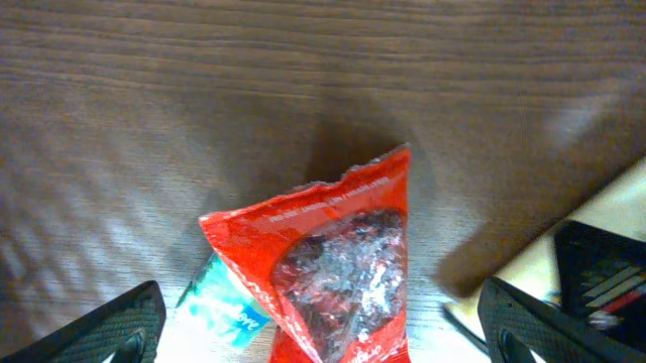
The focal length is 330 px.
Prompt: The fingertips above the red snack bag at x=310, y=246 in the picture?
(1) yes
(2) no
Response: (2)

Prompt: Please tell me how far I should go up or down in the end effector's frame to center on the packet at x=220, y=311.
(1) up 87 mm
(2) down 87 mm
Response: (2)

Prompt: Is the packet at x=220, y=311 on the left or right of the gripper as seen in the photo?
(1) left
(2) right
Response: (1)

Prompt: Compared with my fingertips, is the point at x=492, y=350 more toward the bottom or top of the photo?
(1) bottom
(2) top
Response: (1)

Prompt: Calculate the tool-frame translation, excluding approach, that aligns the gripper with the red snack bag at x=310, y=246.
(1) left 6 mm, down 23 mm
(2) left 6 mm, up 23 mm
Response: (1)

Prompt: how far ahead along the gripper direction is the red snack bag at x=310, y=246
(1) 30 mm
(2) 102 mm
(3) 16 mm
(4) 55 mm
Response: (4)

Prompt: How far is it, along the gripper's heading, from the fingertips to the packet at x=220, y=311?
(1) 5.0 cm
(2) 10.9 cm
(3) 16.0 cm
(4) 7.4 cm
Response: (4)

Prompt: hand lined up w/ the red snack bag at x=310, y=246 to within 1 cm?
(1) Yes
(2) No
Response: (2)

